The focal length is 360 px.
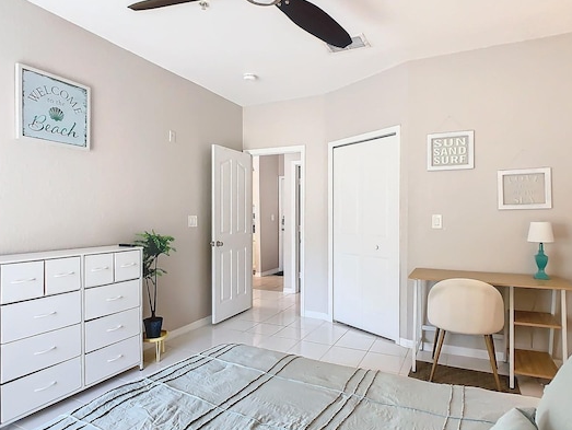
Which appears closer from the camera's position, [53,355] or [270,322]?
[53,355]

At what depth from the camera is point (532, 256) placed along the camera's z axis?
2983 mm

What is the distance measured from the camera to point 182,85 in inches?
153

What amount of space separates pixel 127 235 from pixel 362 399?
8.47ft

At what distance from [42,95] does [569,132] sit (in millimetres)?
3982

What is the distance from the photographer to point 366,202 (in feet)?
12.7

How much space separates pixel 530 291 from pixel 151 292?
3.40 m

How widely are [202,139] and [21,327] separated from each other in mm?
2623

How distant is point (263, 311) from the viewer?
4.82 metres

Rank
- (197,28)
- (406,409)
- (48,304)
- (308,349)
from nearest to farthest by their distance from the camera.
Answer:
(406,409) → (48,304) → (197,28) → (308,349)

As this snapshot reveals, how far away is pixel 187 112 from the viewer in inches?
156

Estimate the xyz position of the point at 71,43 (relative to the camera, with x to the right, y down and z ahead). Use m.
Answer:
(-1.60, -1.28, 2.81)

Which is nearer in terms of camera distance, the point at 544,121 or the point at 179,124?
the point at 544,121

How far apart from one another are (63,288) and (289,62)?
2.66m

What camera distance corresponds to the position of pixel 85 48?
291 cm

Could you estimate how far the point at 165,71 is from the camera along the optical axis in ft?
12.0

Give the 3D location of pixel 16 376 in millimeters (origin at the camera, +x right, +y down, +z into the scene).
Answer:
(-1558, 941, 2121)

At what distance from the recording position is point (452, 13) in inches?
103

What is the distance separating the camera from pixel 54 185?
2.68m

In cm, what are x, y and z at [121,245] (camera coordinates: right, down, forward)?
(-134, 25, 300)

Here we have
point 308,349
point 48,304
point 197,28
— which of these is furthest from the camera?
point 308,349

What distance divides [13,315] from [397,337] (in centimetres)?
307

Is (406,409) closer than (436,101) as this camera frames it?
Yes
